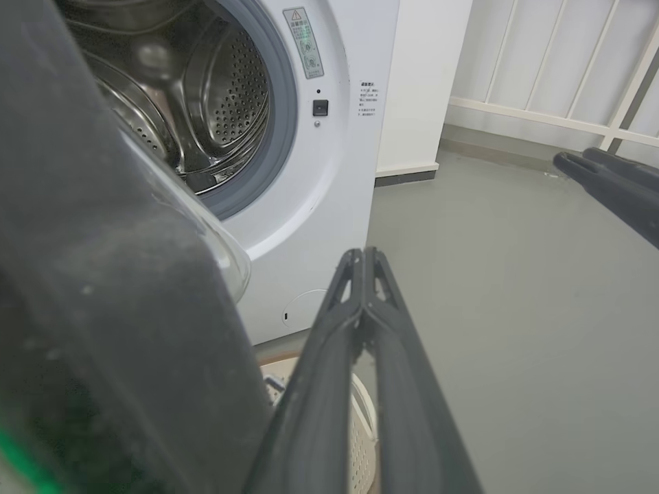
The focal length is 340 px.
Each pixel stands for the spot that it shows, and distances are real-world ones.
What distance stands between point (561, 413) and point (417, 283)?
0.43m

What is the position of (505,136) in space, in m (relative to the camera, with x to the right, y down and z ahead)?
(0.943, -0.595, 1.690)

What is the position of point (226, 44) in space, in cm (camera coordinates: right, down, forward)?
(-21.9, -43.3, 72.6)

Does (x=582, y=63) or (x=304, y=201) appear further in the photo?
(x=582, y=63)

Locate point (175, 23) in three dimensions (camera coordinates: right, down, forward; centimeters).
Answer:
(-30.4, -44.0, 67.2)

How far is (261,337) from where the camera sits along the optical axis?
69.3cm

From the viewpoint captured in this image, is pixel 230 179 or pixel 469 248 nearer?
pixel 230 179

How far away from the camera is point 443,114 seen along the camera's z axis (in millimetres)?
1236

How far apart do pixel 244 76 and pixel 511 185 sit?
1209 mm

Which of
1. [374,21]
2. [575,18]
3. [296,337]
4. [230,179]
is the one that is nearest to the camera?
[374,21]

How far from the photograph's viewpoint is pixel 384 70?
453 millimetres

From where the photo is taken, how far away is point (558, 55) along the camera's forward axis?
4.760 feet

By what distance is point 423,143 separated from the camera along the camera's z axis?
4.195 feet

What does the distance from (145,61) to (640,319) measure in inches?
53.27

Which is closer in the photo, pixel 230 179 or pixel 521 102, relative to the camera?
pixel 230 179

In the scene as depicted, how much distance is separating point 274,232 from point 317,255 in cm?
9.1

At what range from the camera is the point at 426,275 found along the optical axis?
936 mm

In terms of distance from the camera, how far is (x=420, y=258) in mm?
995

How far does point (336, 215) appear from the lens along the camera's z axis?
0.57 m

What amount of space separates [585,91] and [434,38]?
102.3cm

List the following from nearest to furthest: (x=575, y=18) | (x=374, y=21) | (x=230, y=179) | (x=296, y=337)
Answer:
(x=374, y=21) < (x=230, y=179) < (x=296, y=337) < (x=575, y=18)

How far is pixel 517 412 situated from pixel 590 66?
1672mm

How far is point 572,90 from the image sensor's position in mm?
1498
